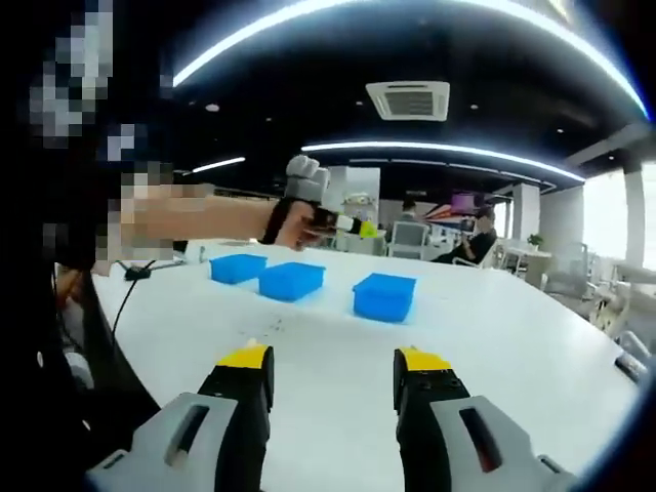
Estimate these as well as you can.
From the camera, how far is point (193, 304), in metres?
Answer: 0.383 metres.
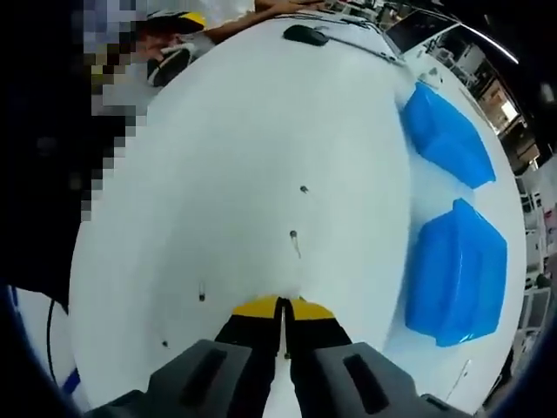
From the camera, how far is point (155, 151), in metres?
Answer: 0.155 metres.
